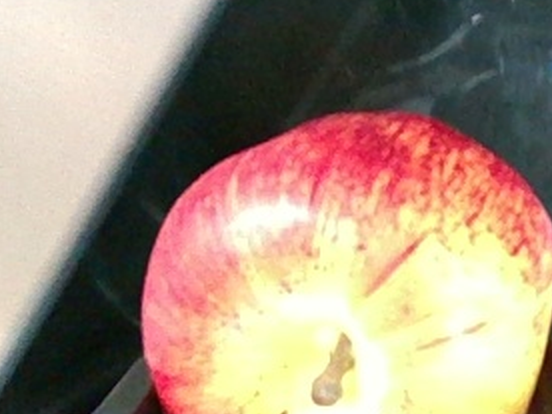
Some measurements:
Please tell me the depth of point (491, 3) as seen from the camera.

Somewhere near 256 millimetres.

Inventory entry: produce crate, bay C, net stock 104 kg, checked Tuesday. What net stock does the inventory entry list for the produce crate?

104 kg

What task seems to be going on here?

The gripper seems to be approaching an apple, perhaps to pick it up.

how far apart the red-and-yellow apple at (353, 325) and point (57, 247)

About 257 millimetres.

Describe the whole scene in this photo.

A red and yellow apple with a short brown stem is seen close up against a dark, scuffed surface. A pale, beige-grey area fills the upper left corner, divided from the dark surface by a diagonal edge. A bright highlight shines on the apple's skin.

Please compare point (57, 247) and the red-and-yellow apple at (353, 325) and say which is nearer to the camera.

The nearer one is the red-and-yellow apple at (353, 325).

